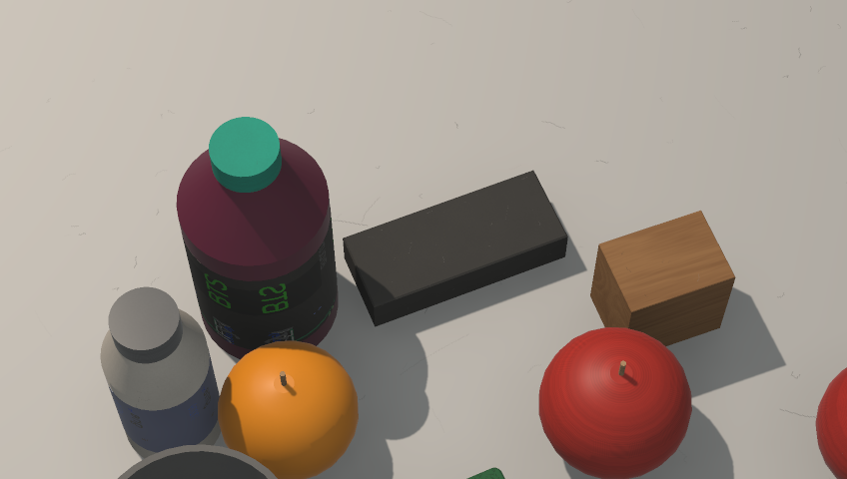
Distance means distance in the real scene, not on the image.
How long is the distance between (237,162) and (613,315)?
20.6cm

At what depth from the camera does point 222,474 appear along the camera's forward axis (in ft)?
2.55

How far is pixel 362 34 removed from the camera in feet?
3.21

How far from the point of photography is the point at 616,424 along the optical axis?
80.5 cm

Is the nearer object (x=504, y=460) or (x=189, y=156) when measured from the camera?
(x=504, y=460)

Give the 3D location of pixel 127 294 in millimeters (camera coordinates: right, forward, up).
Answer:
(-126, 782, -24)

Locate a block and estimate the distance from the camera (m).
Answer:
(663, 280), 0.845 m

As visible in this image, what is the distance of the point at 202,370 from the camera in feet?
2.63

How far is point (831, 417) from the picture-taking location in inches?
32.27

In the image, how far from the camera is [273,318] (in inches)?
33.17

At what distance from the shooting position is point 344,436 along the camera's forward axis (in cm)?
82.4

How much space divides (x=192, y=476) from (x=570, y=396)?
6.66 inches

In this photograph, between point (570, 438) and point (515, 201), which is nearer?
point (570, 438)

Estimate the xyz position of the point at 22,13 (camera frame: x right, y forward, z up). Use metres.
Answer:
(-0.215, 0.985, 0.121)

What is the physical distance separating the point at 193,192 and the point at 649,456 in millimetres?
232

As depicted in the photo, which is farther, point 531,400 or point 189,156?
point 189,156

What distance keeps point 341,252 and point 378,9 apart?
150 mm

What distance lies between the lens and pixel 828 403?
2.706 feet
